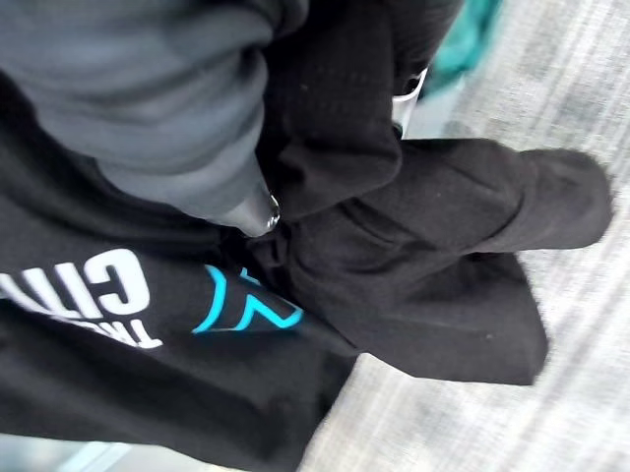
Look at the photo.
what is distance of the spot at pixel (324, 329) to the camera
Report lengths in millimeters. 165 millimeters
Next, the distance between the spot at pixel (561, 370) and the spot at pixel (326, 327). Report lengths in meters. 0.296 meters
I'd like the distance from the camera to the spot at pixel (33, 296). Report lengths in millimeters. 94 millimeters
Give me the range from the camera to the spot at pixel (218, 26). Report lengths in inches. 1.8 inches
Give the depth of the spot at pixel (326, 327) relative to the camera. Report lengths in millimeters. 165 millimeters
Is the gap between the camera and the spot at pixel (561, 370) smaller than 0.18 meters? No
